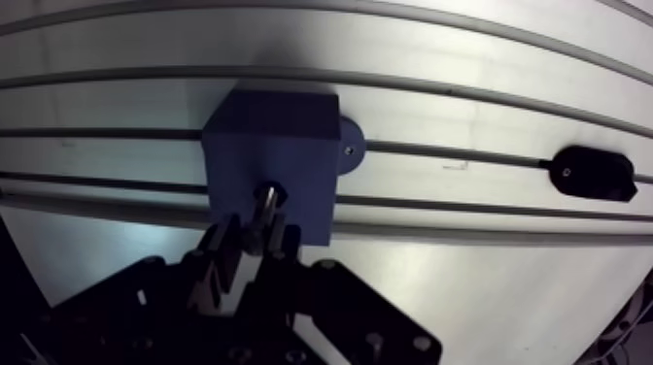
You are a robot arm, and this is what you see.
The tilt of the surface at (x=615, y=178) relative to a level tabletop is 53°.
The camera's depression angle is 59°.
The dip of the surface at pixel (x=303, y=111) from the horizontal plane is 87°.
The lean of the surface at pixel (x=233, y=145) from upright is 89°.
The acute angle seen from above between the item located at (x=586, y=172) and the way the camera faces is 90°.
